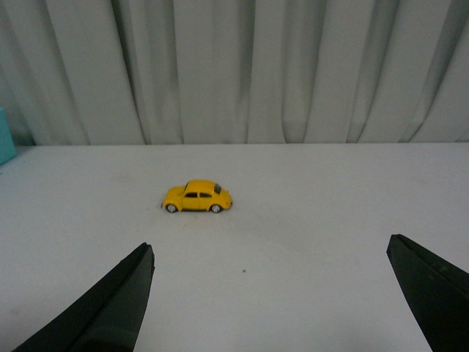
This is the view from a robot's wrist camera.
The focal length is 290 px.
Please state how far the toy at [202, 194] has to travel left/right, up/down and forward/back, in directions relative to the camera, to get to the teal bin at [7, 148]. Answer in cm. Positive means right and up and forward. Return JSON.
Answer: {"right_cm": -43.9, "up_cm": 9.1, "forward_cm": 15.3}
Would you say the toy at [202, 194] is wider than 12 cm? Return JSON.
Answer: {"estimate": false}
